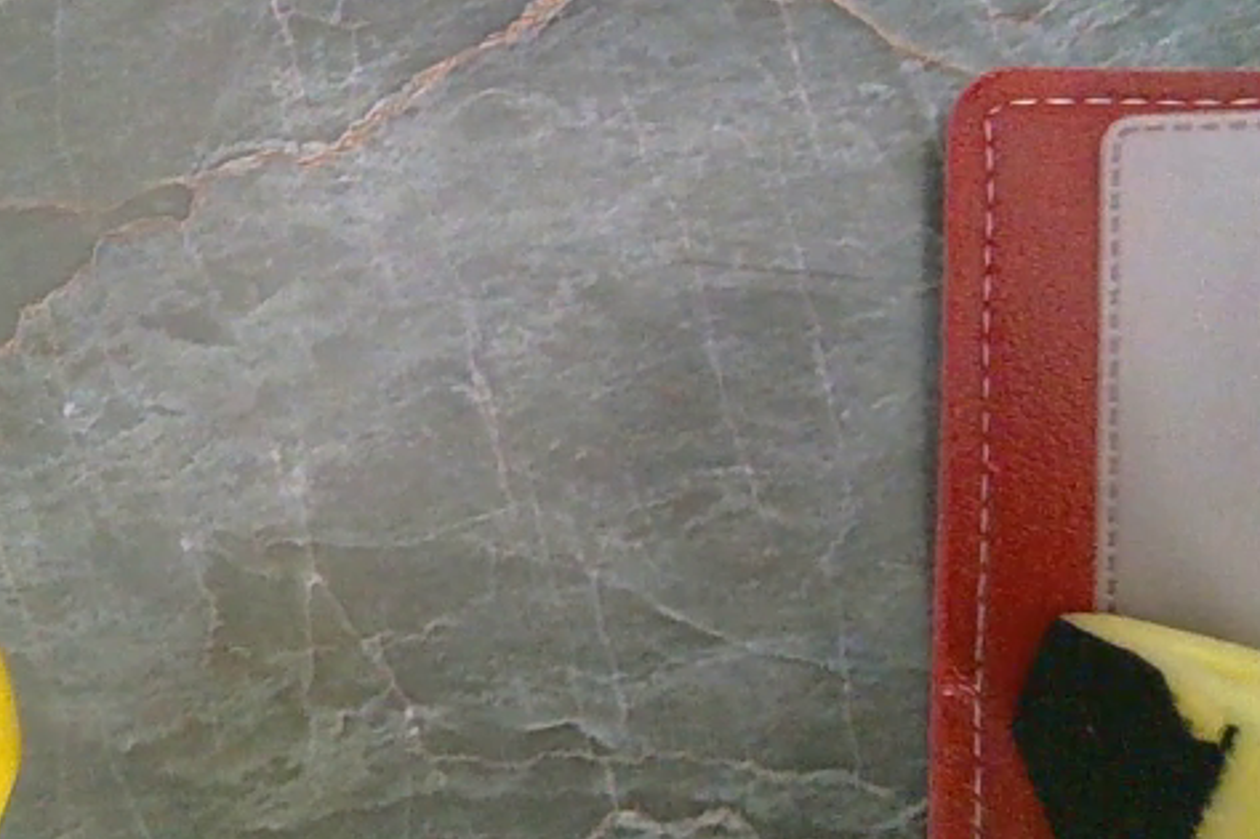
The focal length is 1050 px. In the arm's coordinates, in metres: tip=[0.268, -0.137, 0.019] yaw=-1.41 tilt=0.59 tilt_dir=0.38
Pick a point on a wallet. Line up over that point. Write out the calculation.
Wallet: pixel (1157, 233)
Spot straight below the gripper: (540, 643)
Gap right in the image ≈ 0.058 m
Gap up in the image ≈ 0.038 m
Image right, in the arm's axes = (cos(yaw), sin(yaw)) = (cos(-1.41), sin(-1.41)) = (0.160, -0.987)
Image up, in the arm's axes = (-sin(yaw), cos(yaw)) = (0.987, 0.160)
Move = gap right × image right + gap up × image up = 0.058 × (0.160, -0.987) + 0.038 × (0.987, 0.160) = (0.047, -0.051) m
Target = tip + move = (0.268, -0.137) + (0.047, -0.051) = (0.315, -0.188) m
Distance to move = √(0.047² + (-0.051)²) = 0.069 m
Already lined up (within 0.02 m)? 0.069 ≥ 0.02, so no
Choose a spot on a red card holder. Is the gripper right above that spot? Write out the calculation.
Red card holder: pixel (1021, 219)
Spot straight below the gripper: (540, 643)
Gap right in the image ≈ 0.047 m
Gap up in the image ≈ 0.040 m
Image right, in the arm's axes = (cos(yaw), sin(yaw)) = (cos(-1.41), sin(-1.41)) = (0.160, -0.987)
Image up, in the arm's axes = (-sin(yaw), cos(yaw)) = (0.987, 0.160)
Move = gap right × image right + gap up × image up = 0.047 × (0.160, -0.987) + 0.040 × (0.987, 0.160) = (0.047, -0.040) m
Target = tip + move = (0.268, -0.137) + (0.047, -0.040) = (0.315, -0.177) m
Distance to move = √(0.047² + (-0.040)²) = 0.062 m
Lined up (within 0.02 m)? 0.062 ≥ 0.02, so no
